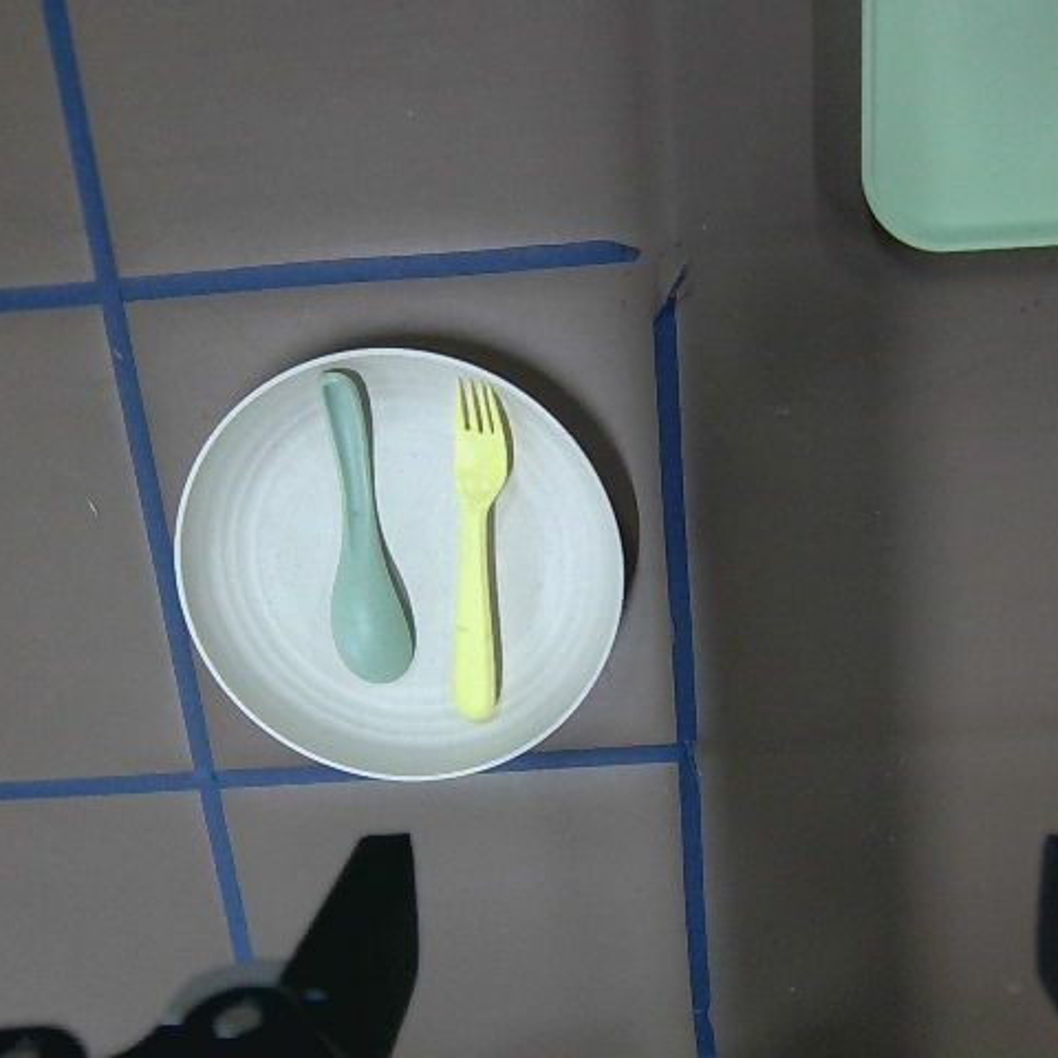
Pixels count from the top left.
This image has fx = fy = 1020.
### the plate at [258, 508] broader than 27 cm
(a) Yes
(b) No
(b) No

### Not the pixel distance, the real one: how far is the grey-green spoon at [373, 629] from the fork at [479, 430]?
(a) 10.7 cm
(b) 6.3 cm
(a) 10.7 cm

